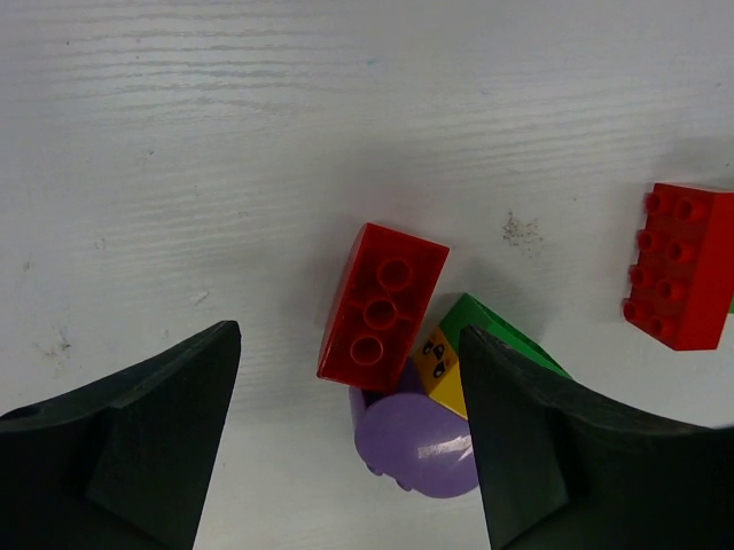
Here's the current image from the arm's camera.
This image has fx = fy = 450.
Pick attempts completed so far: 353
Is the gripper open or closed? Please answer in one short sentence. The gripper is open.
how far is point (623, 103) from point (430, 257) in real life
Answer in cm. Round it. 10
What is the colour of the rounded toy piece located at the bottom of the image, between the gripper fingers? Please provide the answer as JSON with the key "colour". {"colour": "purple"}
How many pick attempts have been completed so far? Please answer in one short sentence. A total of 353 pick attempts have been completed so far.
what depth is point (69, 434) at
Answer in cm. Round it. 6
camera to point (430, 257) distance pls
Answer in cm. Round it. 16
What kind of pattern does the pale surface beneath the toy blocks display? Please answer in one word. Woodgrain
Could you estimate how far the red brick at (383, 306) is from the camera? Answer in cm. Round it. 17
